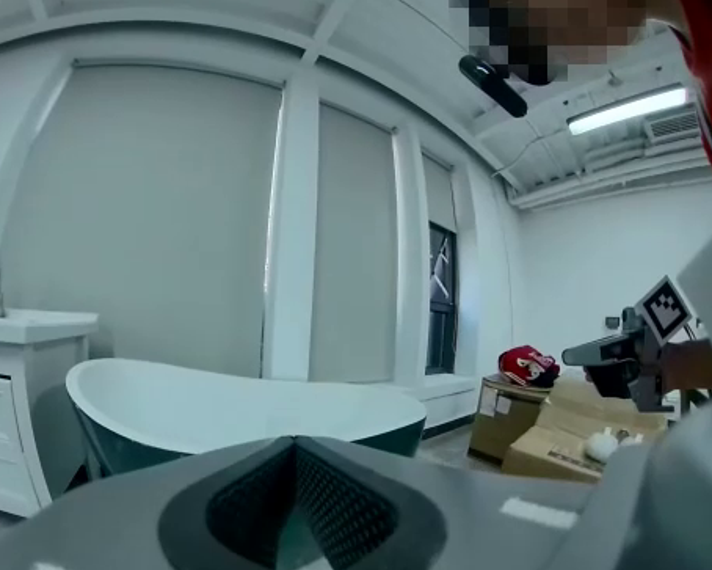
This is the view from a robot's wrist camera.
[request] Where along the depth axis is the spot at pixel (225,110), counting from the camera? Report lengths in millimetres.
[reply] 1217mm
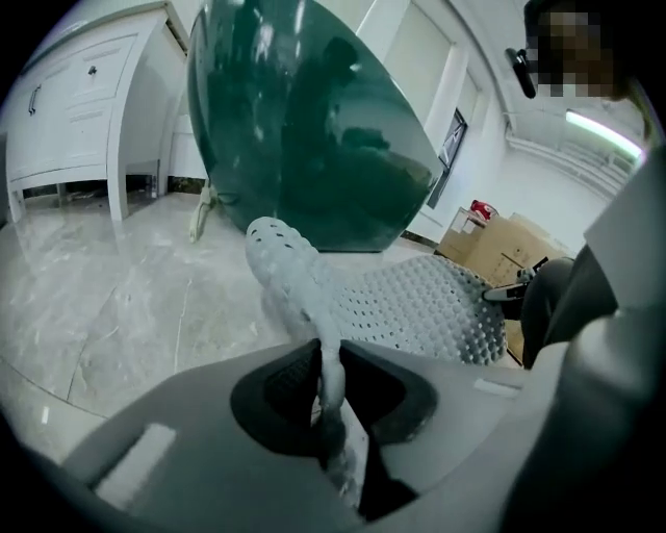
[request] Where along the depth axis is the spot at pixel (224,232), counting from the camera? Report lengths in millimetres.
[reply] 467mm
